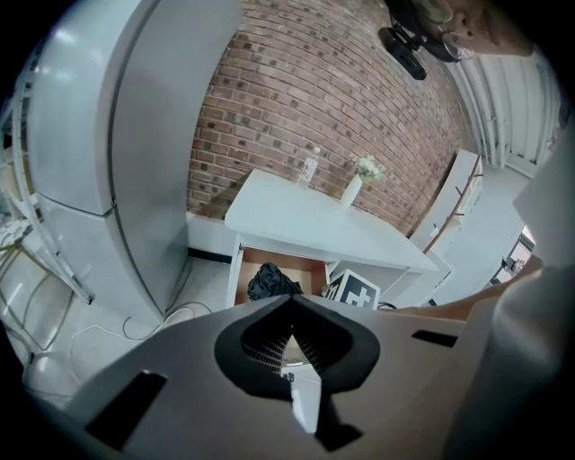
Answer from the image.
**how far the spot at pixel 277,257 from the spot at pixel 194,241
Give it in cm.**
The distance is about 77.6 cm.

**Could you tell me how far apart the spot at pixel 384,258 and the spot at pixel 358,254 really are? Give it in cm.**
14.1 cm or so.

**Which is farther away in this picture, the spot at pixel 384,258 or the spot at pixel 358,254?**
It's the spot at pixel 384,258.

